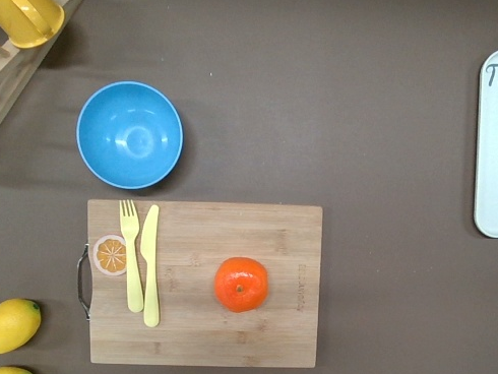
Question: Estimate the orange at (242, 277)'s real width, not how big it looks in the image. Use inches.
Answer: 3 in

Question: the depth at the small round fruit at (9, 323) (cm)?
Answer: 53 cm

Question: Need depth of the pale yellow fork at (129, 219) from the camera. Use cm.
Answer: 55 cm

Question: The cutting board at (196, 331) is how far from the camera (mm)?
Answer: 573 mm

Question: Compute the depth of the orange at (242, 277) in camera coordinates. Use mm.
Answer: 510 mm

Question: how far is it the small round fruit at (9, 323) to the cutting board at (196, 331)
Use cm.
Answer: 25 cm

